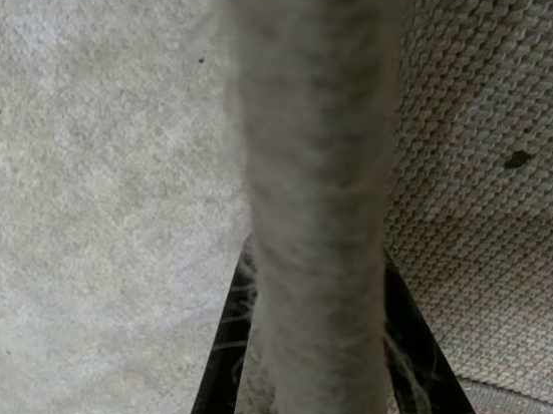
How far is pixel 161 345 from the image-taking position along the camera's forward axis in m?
0.380

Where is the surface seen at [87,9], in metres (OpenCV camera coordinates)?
(-0.069, -0.070, 0.237)

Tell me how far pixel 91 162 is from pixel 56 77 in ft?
0.140

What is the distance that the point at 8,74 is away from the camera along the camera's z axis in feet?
0.854

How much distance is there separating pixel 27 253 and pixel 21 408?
192mm

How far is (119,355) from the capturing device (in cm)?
39.4

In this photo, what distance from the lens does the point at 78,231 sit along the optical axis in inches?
12.57

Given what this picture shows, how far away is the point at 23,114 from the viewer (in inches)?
10.77

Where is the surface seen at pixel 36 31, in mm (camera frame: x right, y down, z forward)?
(-91, -65, 246)

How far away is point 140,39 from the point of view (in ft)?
0.796

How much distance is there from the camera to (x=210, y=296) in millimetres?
344

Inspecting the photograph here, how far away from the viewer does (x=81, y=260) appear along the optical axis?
33.5 cm

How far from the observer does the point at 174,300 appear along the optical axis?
0.347 metres

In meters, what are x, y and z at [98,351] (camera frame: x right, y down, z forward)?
(-0.113, 0.091, 0.396)

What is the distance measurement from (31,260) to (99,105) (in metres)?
0.119
